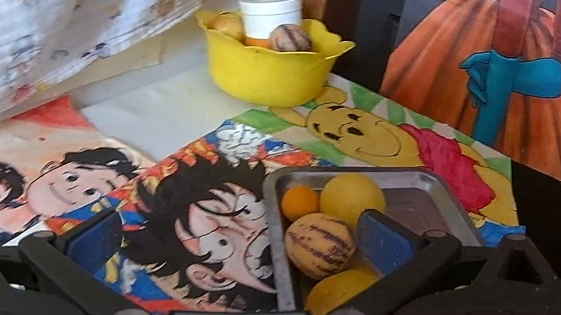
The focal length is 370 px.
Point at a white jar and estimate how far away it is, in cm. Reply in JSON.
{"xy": [270, 8], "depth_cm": 44.7}
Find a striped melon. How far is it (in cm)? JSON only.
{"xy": [320, 242], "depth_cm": 24.5}
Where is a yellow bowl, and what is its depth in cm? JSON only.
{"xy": [256, 75], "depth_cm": 45.8}
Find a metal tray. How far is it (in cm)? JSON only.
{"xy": [419, 200], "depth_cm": 35.4}
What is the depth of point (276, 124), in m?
0.475
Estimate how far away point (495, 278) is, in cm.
6.1
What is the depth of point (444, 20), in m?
0.679
